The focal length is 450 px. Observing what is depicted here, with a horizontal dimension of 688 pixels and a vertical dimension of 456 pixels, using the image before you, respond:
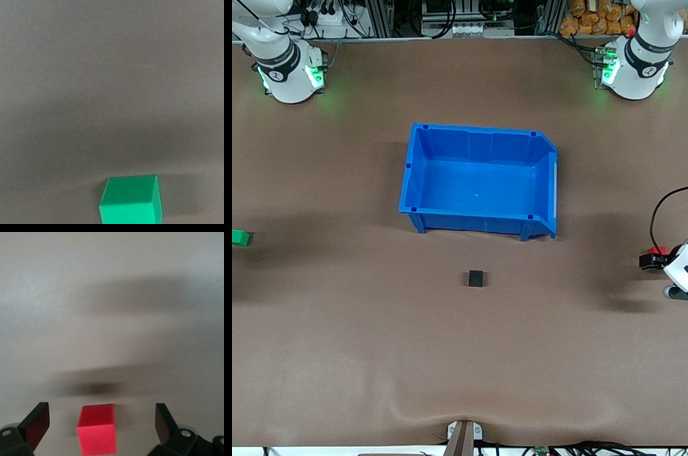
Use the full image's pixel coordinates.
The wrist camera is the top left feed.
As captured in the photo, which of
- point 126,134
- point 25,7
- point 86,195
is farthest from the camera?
point 86,195

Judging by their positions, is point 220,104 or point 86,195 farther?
point 86,195

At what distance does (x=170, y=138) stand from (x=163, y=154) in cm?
1.3

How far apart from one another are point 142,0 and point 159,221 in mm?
146

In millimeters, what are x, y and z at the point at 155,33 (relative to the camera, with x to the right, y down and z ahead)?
(27, -47, 274)

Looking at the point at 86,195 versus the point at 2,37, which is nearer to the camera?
the point at 2,37

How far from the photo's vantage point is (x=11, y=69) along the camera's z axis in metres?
0.30

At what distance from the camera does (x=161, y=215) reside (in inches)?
12.66

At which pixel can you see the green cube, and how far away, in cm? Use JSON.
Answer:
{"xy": [131, 211], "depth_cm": 28.8}

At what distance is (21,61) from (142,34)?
0.08m

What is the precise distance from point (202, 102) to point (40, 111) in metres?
0.11

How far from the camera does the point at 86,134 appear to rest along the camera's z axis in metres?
0.31

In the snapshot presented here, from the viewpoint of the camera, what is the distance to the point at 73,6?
27.7 cm

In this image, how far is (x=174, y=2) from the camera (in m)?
0.27

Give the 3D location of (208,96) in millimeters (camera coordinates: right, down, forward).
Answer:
(61, -10, 284)

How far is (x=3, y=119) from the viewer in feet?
1.04

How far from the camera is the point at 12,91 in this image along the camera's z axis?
1.009 feet

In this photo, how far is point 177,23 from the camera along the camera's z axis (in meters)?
0.27
